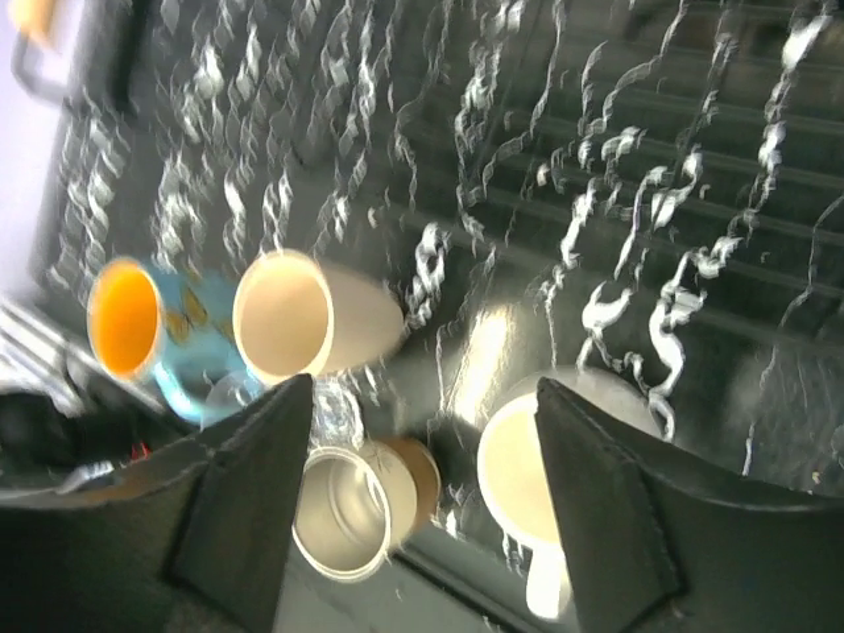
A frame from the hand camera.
Would a person facing the camera see the wooden handle to the left of the mug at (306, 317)?
No
If a sheet were pulled sideways across the picture so it covered the mug before the wooden handle, which side would it come from, left or right?
Right
